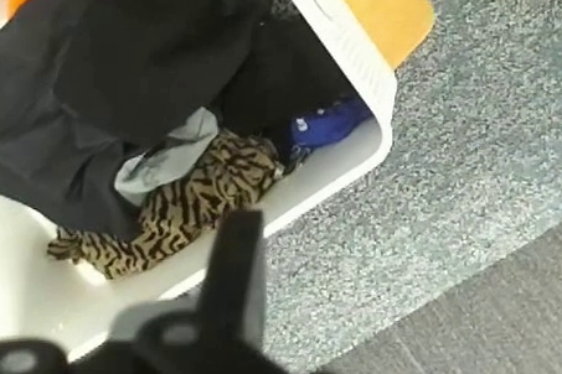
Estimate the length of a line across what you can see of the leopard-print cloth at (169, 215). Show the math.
Actual size ≈ 5.6 cm
Edges: (154, 190), (188, 245)
Apparent size = √((188 - 154)² + (245 - 190)²) = 65 px
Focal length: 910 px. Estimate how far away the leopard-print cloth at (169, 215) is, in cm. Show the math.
Distance = focal length × actual size / apparent size = 910 × 5.6 / 65 = 78.4 cm
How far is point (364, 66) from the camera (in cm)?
64.1
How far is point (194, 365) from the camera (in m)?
0.108
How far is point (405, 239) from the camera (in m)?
1.546
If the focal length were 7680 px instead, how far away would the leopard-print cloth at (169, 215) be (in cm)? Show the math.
Distance = focal length × actual size / apparent size = 7680 × 5.6 / 65 = 661.7 cm
